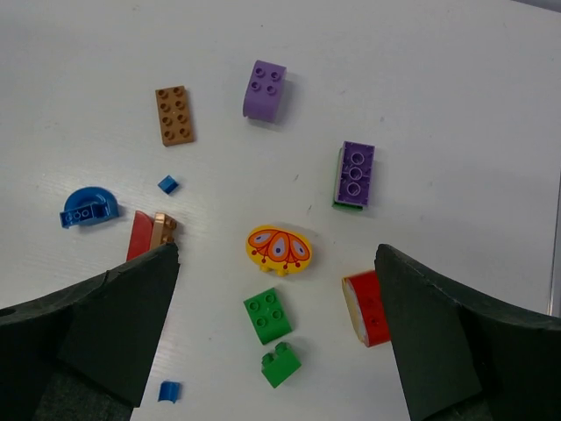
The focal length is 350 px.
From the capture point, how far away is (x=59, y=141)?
0.37m

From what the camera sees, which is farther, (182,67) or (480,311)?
(182,67)

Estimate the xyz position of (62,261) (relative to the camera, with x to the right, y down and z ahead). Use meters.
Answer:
(-0.226, 0.053, 0.343)

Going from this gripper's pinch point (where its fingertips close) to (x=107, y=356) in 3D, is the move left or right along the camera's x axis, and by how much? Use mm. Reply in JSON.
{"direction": "left", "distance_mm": 44}

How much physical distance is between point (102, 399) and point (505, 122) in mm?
454

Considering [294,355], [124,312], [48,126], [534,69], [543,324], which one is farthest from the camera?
[534,69]

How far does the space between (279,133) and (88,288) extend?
30.6cm

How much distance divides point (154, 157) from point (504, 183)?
0.39 meters

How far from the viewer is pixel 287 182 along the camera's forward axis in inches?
14.53

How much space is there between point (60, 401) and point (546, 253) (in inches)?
17.35

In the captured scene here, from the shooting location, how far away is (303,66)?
1.301 ft

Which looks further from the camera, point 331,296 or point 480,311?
point 331,296

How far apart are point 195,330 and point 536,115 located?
44.8 cm

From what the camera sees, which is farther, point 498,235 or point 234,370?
point 498,235

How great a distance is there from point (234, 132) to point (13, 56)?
263 mm

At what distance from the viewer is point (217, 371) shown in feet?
1.08

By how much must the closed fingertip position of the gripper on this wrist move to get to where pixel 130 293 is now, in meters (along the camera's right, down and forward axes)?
(-0.044, 0.008, -0.042)

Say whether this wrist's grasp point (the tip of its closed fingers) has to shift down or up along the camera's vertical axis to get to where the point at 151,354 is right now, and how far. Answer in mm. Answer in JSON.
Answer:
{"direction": "down", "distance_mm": 34}

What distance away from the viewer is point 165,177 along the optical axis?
0.35 m

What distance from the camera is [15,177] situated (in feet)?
1.17

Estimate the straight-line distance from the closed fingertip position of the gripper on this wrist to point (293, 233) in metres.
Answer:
0.18

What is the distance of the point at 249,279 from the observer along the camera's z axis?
34.8 cm

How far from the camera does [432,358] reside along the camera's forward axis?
0.294ft

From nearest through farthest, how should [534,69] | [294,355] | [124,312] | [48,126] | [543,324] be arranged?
[543,324] < [124,312] < [294,355] < [48,126] < [534,69]

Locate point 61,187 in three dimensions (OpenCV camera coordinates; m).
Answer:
(-0.236, -0.022, 0.357)

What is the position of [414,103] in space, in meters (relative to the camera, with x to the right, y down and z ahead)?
(0.146, -0.120, 0.394)

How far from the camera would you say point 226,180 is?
0.37m
